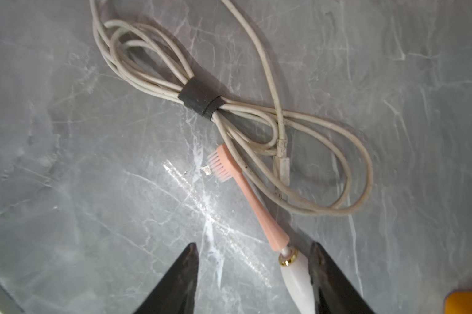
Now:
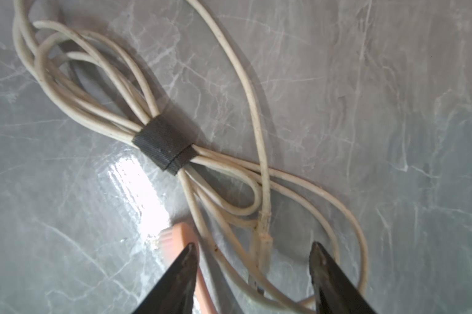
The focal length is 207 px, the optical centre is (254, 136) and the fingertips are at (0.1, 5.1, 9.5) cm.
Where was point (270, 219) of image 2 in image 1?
[286, 144]
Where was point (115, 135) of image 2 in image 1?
[165, 94]
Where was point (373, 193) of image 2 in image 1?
[377, 87]
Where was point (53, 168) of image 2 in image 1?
[127, 132]
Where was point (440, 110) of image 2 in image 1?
out of view
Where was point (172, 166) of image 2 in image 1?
[207, 112]
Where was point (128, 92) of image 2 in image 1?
[172, 63]
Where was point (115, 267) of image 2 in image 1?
[184, 195]
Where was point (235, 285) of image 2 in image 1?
[271, 195]
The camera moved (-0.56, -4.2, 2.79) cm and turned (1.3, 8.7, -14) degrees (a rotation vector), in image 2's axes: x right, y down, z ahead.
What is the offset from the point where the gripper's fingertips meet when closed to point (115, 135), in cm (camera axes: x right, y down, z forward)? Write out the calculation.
Same point in image 1: (165, 94)
Lens distortion: small
Corrected for the turn = (165, 94) rotated by (-1.3, -8.7, 14) degrees = (140, 70)
Shift in y = 70 - 135 = -65 px
Pixels from centre = 70 - 136 = -66 px
Depth = (focal length * move down - pixels from centre * move ahead) / shift = (207 * (-4.2) - (-66) * 2.79) / (-65) = (-869.4 - (-184.14)) / (-65) = -685.26 / (-65) = 10.5 cm
Right of the camera = (x - centre x) * depth / focal length = (115 - 254) * 10.5 / 207 = -7.1 cm
Down from the camera = (y - centre y) * depth / focal length = (135 - 136) * 10.5 / 207 = -0.1 cm
From the fingertips = (right, down, depth) - fingertips = (-7.1, -0.1, 10.5) - (0.1, 5.1, 9.5) = (-7.2, -5.2, 1.0) cm
Between the fingers? no
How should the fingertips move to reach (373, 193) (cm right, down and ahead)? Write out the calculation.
Same point in image 1: (377, 87)
Lens distortion: small, but non-square pixels can throw off triangulation
Depth: about 12.6 cm
Right of the camera: about 7.3 cm
Down from the camera: about 3.3 cm
From the fingertips = (right, down, depth) - fingertips = (7.3, 3.3, 12.6) - (0.1, 5.1, 9.5) = (7.2, -1.8, 3.1) cm
Between the fingers? no
